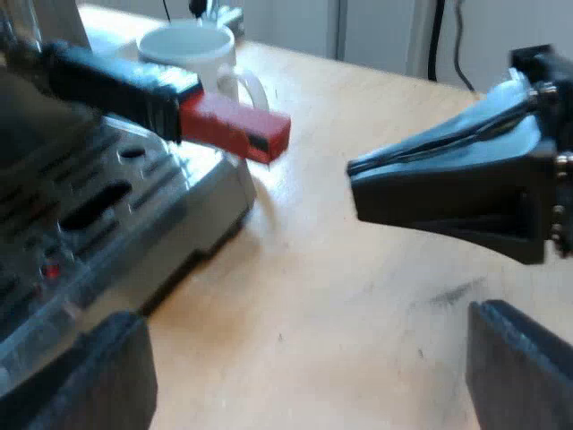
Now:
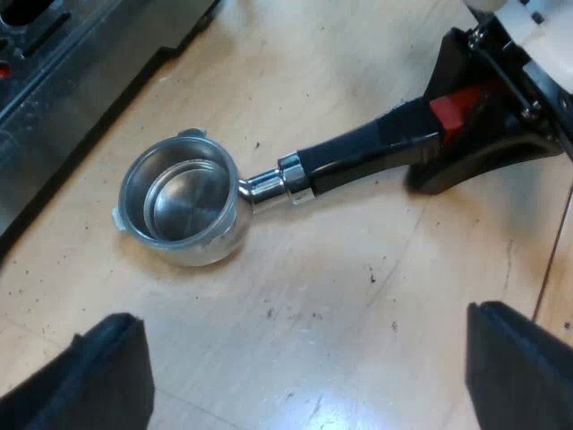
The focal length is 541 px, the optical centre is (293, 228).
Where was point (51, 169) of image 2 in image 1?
hidden
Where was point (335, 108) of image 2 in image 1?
[354, 302]
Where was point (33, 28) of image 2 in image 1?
[86, 233]
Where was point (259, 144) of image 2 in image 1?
[281, 336]
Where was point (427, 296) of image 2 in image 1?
out of view
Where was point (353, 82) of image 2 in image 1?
[369, 279]
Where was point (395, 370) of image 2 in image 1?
out of view
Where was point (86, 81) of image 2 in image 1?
[126, 278]
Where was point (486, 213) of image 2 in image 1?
hidden
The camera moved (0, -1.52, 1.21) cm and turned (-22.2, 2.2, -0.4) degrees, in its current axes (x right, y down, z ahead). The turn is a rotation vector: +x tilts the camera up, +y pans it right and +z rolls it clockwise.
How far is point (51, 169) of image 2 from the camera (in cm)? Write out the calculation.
Same point in image 1: hidden, so can't triangulate
Depth ≈ 27.5 cm
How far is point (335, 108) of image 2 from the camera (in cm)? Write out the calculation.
Same point in image 1: (354, 302)
Lens distortion: small
Without the rotation = (354, 302) rotated by (22.2, -2.2, 0.4) degrees = (334, 89)
Parallax in y = 89 - 108 = -19 px
Pixels from centre = 89 - 228 = -139 px
Depth = (focal length × move down - pixels from centre × move ahead) / parallax = (541 × (-1.52) - (-139) × 1.21) / (-19) = (-822.32 - (-168.19)) / (-19) = -654.13 / (-19) = 34.4 cm
